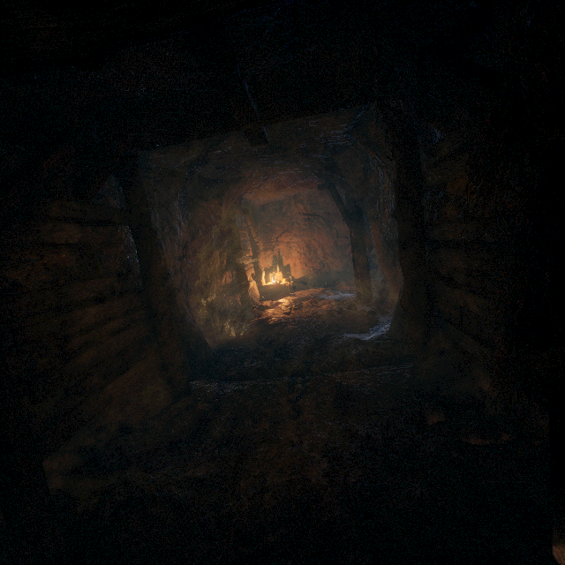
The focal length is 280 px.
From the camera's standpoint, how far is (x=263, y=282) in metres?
13.4

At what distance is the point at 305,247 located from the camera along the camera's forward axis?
1438 centimetres

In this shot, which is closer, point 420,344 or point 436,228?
point 436,228

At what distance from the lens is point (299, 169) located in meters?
8.35

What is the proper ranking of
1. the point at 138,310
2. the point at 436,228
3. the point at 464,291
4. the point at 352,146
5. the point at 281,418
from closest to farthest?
the point at 464,291 → the point at 436,228 → the point at 281,418 → the point at 138,310 → the point at 352,146

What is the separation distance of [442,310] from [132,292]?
4613 millimetres

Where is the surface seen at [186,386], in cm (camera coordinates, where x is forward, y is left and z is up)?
(498, 169, -183)

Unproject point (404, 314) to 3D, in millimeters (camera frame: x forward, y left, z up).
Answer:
(5594, -2421, -638)

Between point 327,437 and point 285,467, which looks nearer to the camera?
point 285,467

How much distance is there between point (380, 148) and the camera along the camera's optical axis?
5.67 meters

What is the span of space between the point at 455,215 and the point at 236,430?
13.5 feet

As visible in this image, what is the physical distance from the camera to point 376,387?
4.39 m

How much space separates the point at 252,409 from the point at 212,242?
5.63 meters

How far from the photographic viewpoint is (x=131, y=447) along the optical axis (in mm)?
3859

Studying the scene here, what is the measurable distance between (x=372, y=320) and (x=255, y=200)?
321 inches

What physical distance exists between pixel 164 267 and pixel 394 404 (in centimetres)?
484

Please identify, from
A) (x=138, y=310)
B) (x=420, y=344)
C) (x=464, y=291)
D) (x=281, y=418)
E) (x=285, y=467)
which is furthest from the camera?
(x=138, y=310)

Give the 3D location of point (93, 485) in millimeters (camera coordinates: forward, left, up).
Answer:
(3330, 2232, -2388)

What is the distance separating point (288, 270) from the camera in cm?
1493

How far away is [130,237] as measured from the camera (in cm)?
519

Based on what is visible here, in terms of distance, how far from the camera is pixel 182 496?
9.42 feet

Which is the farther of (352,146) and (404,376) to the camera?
(352,146)

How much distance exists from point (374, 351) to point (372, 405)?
1.68 meters
